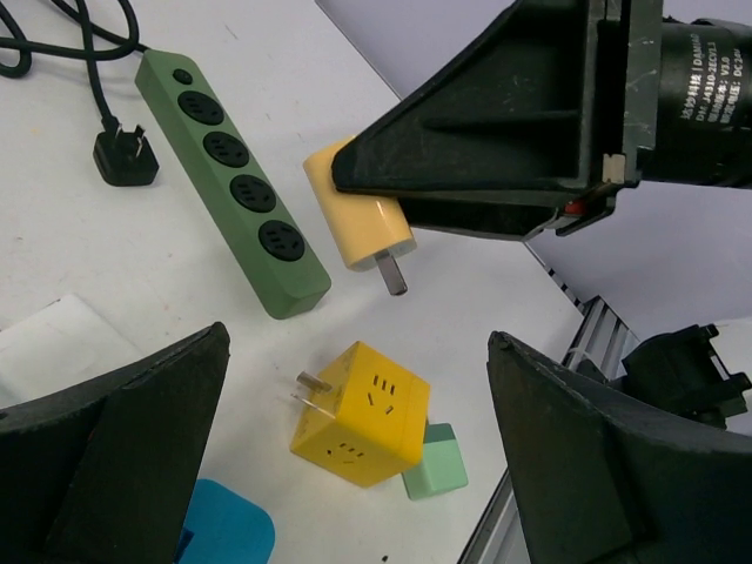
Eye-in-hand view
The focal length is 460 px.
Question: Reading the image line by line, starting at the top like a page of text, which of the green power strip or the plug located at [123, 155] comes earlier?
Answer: the plug

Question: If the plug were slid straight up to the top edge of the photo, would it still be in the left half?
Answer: yes

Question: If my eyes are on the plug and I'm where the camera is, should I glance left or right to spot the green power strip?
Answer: right

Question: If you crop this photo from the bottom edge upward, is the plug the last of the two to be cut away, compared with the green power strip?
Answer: yes

